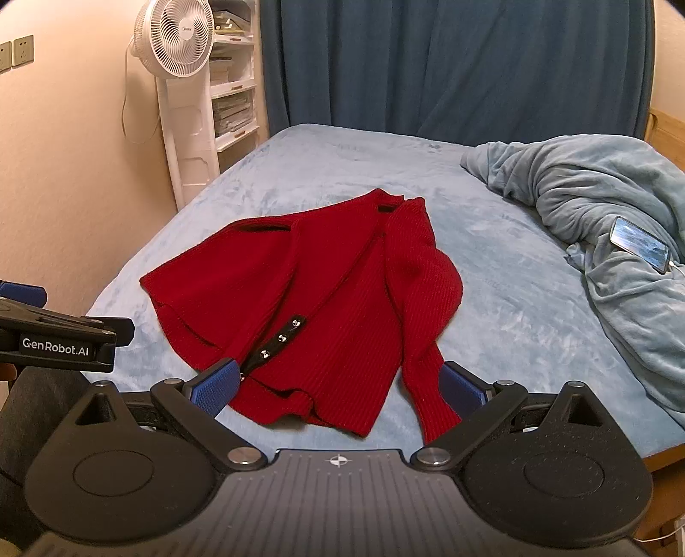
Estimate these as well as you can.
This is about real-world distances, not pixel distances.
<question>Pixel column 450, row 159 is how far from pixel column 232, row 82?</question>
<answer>roughly 0.975 m</answer>
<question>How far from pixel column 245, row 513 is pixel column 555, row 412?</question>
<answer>roughly 0.077 m</answer>
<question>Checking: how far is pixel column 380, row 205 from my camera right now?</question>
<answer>roughly 0.714 m</answer>
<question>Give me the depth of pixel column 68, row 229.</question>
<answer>roughly 0.725 m</answer>
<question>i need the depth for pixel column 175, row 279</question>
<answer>roughly 0.504 m</answer>
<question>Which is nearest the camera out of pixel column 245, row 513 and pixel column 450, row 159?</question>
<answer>pixel column 245, row 513</answer>
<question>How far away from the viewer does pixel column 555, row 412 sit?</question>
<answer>roughly 0.067 m</answer>
